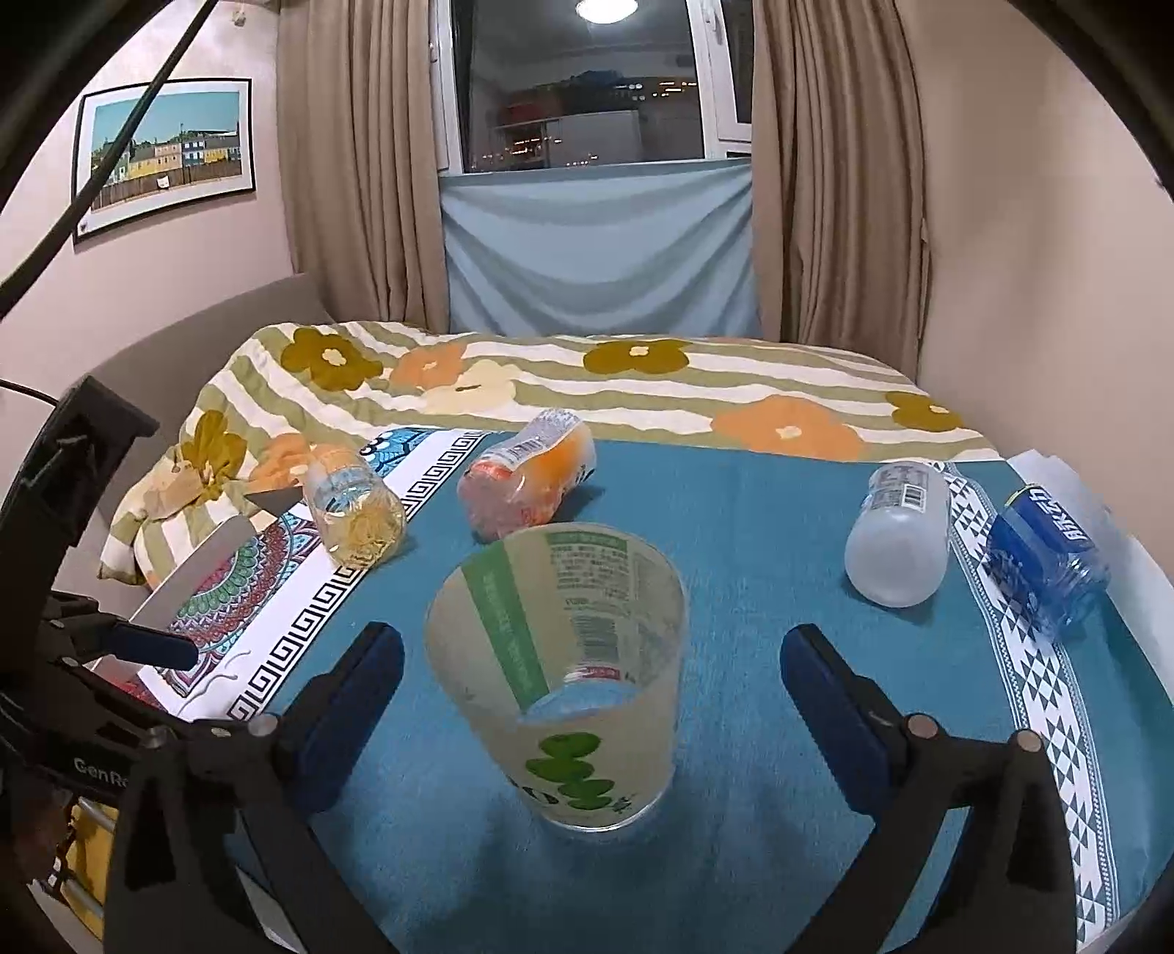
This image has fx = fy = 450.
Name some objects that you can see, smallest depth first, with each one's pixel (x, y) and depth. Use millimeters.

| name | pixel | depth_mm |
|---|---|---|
| light blue cloth | [753, 831] | 130 |
| translucent plastic cup | [560, 646] | 151 |
| white plastic bottle | [897, 556] | 189 |
| orange plastic bottle | [520, 482] | 256 |
| striped floral blanket | [348, 383] | 1058 |
| light blue cloth | [657, 248] | 1337 |

